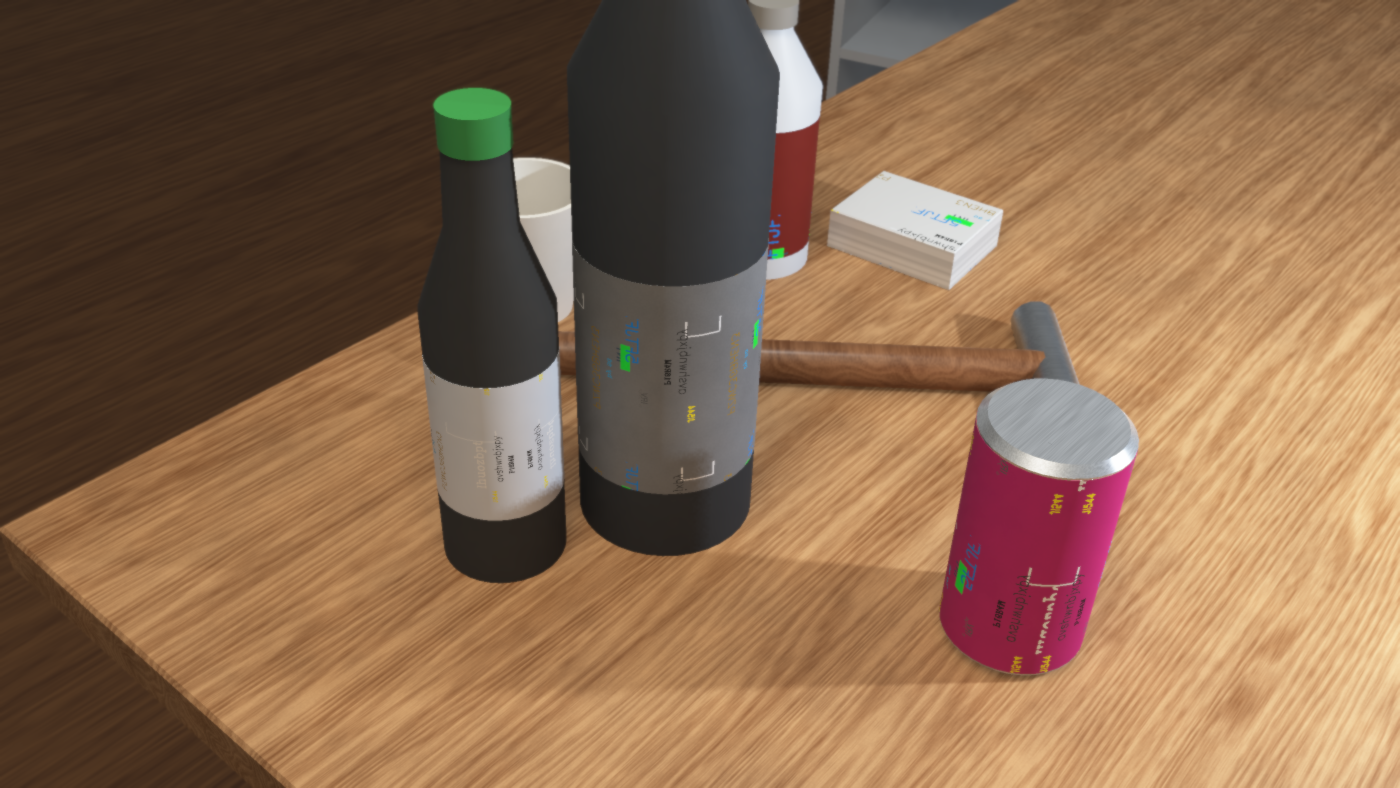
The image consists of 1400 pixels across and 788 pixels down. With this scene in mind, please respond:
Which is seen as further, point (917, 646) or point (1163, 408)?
point (1163, 408)

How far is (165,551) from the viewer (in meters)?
0.645

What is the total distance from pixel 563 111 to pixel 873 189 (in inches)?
68.96

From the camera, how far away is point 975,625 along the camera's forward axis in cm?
58.8

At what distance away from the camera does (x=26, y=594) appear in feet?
4.927

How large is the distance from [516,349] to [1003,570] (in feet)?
0.738

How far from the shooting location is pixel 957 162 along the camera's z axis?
1.009m

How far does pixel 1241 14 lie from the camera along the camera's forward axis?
1.282 metres

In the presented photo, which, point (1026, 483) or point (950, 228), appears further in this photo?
point (950, 228)

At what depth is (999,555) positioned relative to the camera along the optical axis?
0.559 meters

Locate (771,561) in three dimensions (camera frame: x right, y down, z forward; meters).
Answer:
(0.035, 0.082, 0.653)

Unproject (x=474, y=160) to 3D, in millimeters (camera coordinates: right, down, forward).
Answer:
(-88, -91, 520)

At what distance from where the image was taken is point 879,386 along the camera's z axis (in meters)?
0.765

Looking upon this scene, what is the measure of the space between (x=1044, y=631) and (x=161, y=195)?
203.1 cm

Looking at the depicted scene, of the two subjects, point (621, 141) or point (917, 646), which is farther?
point (917, 646)

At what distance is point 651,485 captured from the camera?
0.627m

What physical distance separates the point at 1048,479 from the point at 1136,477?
20.9 cm
